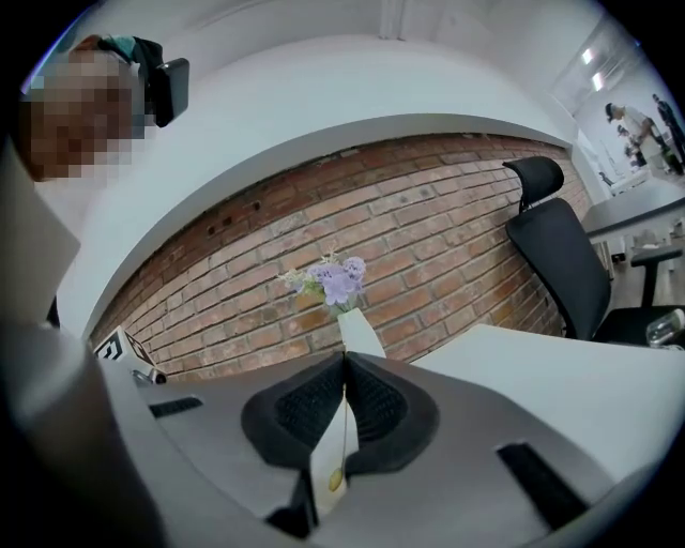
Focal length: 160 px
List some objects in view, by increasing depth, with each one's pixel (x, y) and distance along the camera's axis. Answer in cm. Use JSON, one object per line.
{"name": "purple flower bouquet", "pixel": [338, 285], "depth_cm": 27.4}
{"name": "white vase", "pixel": [358, 335], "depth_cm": 29.7}

